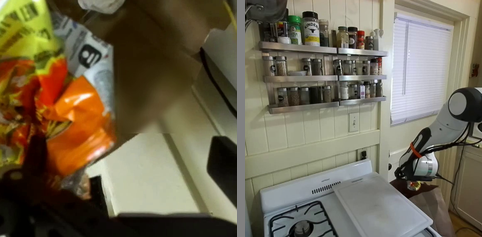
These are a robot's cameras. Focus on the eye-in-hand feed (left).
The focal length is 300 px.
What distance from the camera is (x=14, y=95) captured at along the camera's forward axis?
139 mm

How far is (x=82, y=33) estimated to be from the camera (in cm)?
13.0

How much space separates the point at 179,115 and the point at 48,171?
336 millimetres

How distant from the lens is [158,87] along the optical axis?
0.384 m

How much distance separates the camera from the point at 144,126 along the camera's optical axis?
0.377 m

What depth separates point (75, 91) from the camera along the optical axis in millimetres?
129

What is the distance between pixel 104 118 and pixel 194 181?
0.285 metres

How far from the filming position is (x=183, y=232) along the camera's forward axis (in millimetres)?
93

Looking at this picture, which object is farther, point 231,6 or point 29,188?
point 231,6

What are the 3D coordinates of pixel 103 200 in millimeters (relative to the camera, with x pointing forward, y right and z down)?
(505, -27, 136)

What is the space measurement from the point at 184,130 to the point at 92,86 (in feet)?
1.055

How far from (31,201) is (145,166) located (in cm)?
31.7

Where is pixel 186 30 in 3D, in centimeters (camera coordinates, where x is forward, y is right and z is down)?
(36.6, 7.6, -10.1)

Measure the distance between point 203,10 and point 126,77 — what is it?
114mm

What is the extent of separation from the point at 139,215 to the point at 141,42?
1.046 ft

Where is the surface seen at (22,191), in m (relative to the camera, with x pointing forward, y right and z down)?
(0.101, -0.033, 0.025)

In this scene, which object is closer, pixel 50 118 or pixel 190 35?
pixel 50 118

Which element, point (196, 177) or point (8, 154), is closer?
point (8, 154)

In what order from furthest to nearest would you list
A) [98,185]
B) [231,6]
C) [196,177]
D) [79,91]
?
[98,185] > [196,177] > [231,6] > [79,91]

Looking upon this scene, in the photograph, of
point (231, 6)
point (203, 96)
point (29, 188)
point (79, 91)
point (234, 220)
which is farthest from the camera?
point (203, 96)

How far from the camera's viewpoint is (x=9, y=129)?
0.143 meters

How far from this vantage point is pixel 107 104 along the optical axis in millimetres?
129

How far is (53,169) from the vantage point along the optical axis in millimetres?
134
